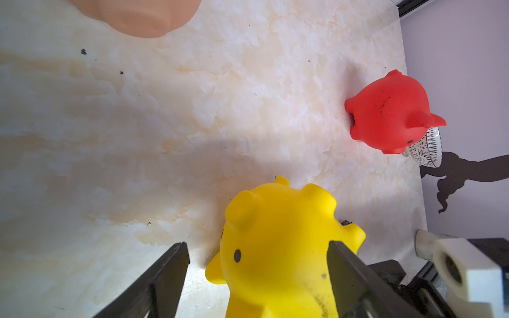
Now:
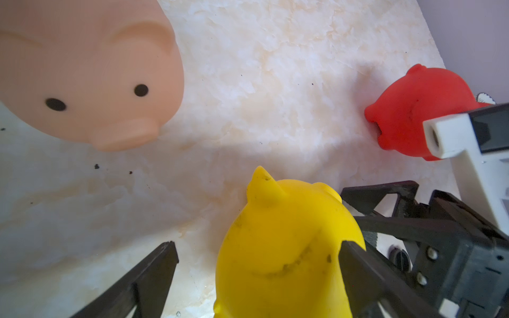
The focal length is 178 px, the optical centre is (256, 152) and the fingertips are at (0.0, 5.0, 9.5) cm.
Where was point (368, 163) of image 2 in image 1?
[339, 146]
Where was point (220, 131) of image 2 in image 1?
[220, 68]
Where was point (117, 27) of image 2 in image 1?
out of view
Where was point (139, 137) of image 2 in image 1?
[150, 20]
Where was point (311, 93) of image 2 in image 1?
[306, 68]
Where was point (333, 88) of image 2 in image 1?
[324, 72]
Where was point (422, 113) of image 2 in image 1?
[392, 109]
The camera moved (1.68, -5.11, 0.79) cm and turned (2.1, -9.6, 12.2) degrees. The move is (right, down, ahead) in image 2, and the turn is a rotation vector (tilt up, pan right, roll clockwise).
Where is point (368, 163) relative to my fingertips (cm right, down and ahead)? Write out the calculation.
In image 1: (339, 146)
Lens distortion: small
Without the rotation = (339, 146) rotated by (-2.1, 9.6, -12.2) degrees = (375, 130)
Disparity in y = 130 − 163 = -33 px
Pixels from centre = 130 − 152 = -22 px
Depth = (focal length × move down − pixels from centre × move ahead) ÷ disparity = (178 × (-5.11) − (-22) × 0.79) ÷ (-33) = (-909.58 − (-17.38)) ÷ (-33) = -892.2 ÷ (-33) = 27.0 cm
Right of the camera = (x − centre x) × depth ÷ focal length = (368 − 256) × 27.0 ÷ 178 = 17.0 cm
Down from the camera = (y − centre y) × depth ÷ focal length = (163 − 152) × 27.0 ÷ 178 = 1.7 cm
From the fingertips = (right, down, depth) − fingertips = (17.0, 1.7, 27.0) − (0.0, 5.0, 9.5) = (17.0, -3.3, 17.5) cm
Is that point where the fingertips would close? no
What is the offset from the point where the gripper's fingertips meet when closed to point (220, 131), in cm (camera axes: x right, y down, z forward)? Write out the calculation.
In image 1: (220, 68)
Lens distortion: small, but non-square pixels can throw off triangulation
Depth by eye ≈ 19.9 cm
Right of the camera = (x − centre x) × depth ÷ focal length = (220 − 256) × 19.9 ÷ 178 = -4.0 cm
Down from the camera = (y − centre y) × depth ÷ focal length = (131 − 152) × 19.9 ÷ 178 = -2.3 cm
From the fingertips = (right, down, depth) − fingertips = (-4.0, -2.3, 19.9) − (0.0, 5.0, 9.5) = (-4.0, -7.3, 10.4) cm
Is that point where the fingertips would close? no
